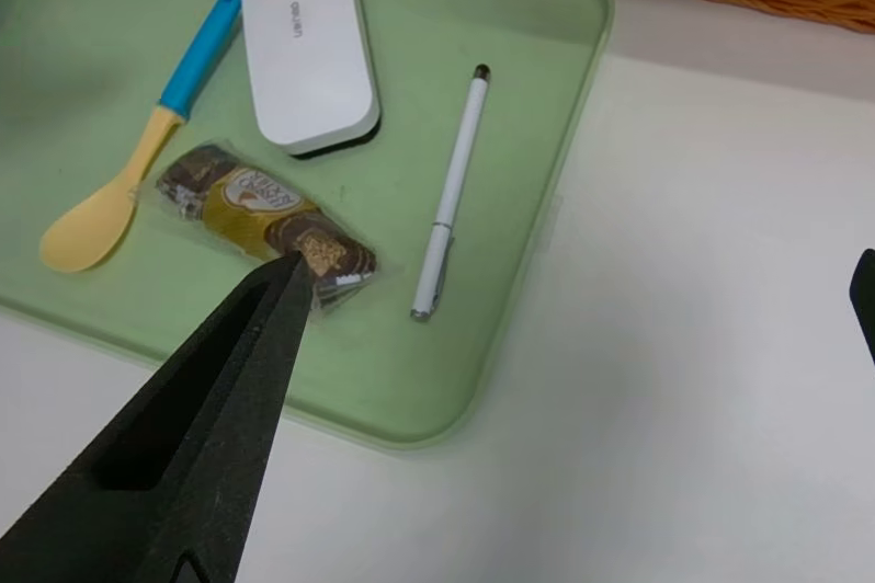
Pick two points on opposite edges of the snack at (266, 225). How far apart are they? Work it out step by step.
Actual size ≈ 3.6 cm
Opposite edges: (249, 253), (291, 188)
Apparent size = √((291 - 249)² + (253 - 188)²) = 77 px
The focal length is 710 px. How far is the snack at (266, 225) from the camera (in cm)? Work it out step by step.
Depth = focal length × actual size / apparent size = 710 × 3.6 / 77 = 33.2 cm
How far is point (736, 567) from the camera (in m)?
0.284
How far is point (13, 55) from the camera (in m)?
0.432
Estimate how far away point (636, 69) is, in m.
0.362
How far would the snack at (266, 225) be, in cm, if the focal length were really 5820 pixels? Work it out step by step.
Depth = focal length × actual size / apparent size = 5820 × 3.6 / 77 = 272.1 cm
